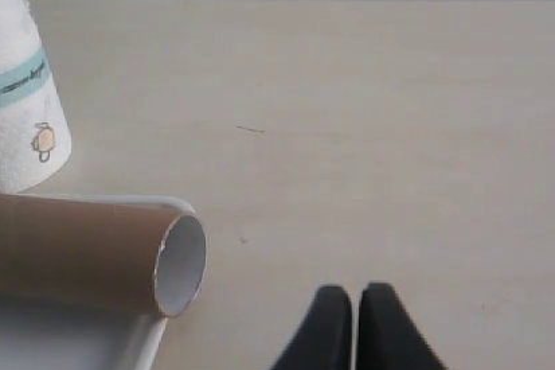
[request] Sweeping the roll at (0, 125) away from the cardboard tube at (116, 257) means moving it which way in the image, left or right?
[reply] left
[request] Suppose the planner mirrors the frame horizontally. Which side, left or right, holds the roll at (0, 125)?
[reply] right
